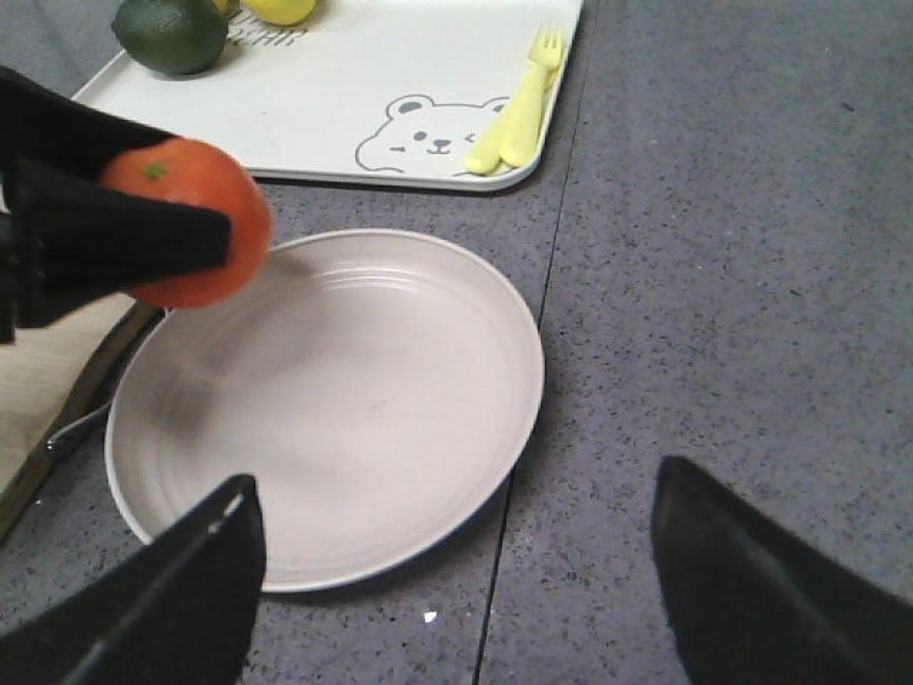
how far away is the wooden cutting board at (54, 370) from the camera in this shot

357mm or so.

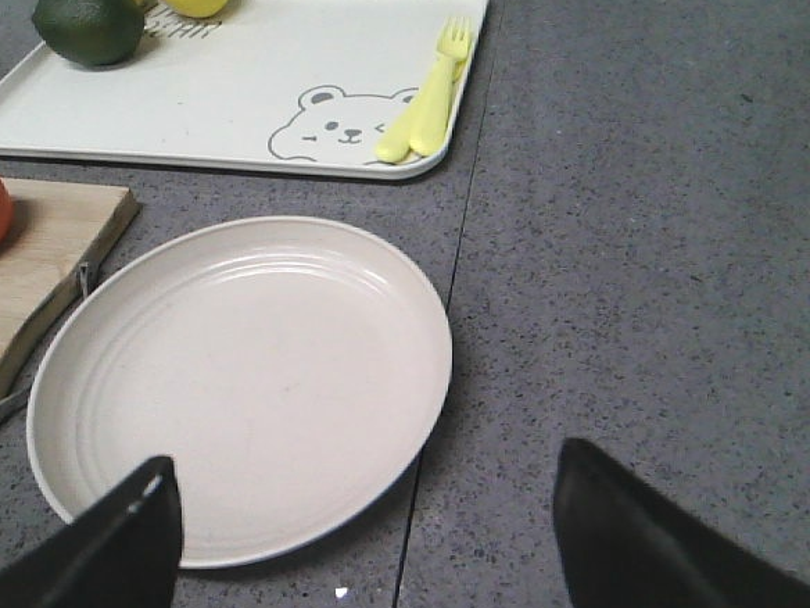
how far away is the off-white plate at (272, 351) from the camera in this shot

352mm or so.

